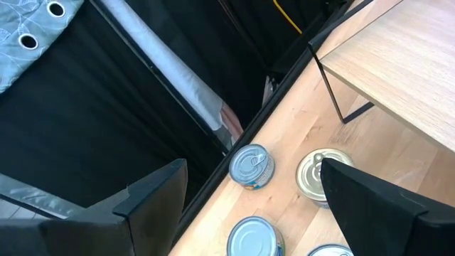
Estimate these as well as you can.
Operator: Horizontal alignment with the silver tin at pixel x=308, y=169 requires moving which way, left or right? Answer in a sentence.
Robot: To center on the silver tin at pixel x=308, y=169, the arm must translate right.
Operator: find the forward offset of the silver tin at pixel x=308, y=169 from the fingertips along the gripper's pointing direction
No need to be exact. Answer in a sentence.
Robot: The axial distance from the jaws to the silver tin at pixel x=308, y=169 is 22 centimetres.
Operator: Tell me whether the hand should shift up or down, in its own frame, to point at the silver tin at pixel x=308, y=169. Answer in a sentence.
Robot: To aim directly at the silver tin at pixel x=308, y=169, the end effector must shift, in its own frame, down.
